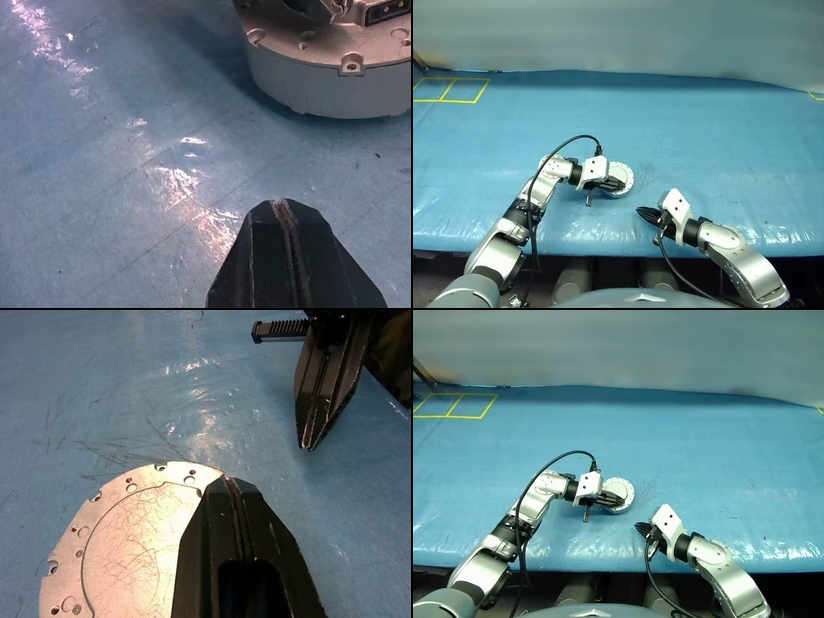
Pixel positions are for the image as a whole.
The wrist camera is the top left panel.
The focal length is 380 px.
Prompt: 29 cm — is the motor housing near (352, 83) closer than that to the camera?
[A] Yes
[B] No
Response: [A]

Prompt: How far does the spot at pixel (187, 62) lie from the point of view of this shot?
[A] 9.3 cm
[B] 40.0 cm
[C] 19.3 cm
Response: [C]

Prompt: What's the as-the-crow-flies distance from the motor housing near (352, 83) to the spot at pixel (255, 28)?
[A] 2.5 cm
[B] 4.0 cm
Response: [B]

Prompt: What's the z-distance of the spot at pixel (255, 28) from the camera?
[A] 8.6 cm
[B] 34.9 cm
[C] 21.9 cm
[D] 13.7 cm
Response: [D]

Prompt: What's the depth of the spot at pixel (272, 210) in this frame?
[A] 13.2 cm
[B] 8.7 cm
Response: [B]

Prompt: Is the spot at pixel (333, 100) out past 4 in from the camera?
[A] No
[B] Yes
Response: [B]

